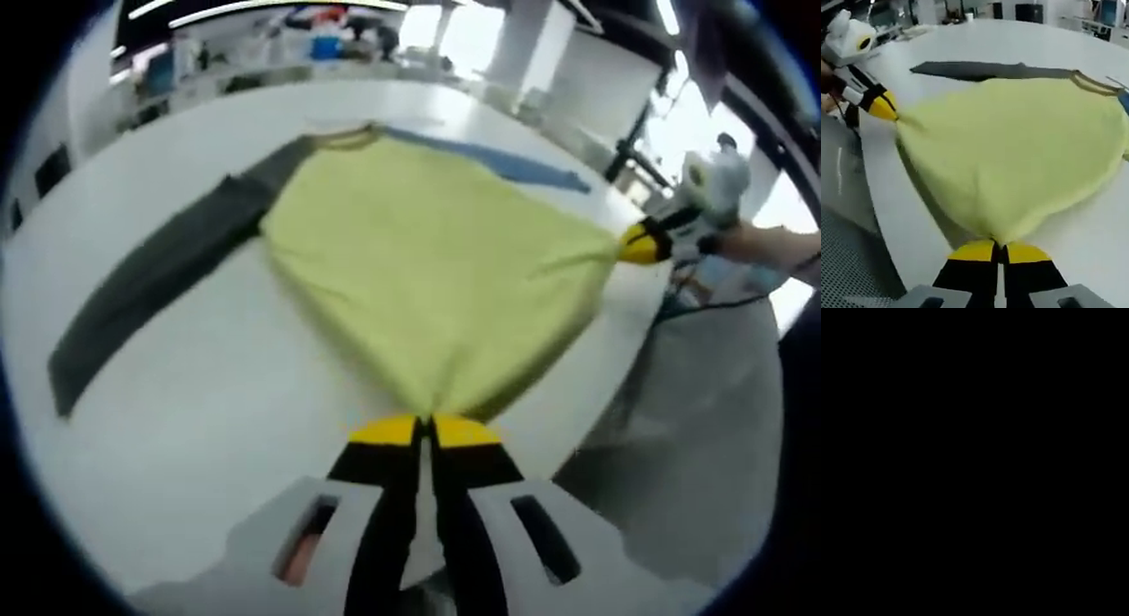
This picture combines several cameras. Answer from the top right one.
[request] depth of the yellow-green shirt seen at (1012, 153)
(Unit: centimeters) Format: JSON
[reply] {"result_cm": 22.3}
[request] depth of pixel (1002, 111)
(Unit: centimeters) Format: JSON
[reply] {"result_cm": 29.4}
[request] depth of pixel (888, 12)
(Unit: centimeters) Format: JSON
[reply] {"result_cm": 472.2}
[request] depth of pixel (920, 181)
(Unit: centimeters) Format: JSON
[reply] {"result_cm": 23.4}
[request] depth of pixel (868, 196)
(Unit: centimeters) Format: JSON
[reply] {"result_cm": 23.2}
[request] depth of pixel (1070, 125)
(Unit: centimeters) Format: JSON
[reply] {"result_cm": 25.1}
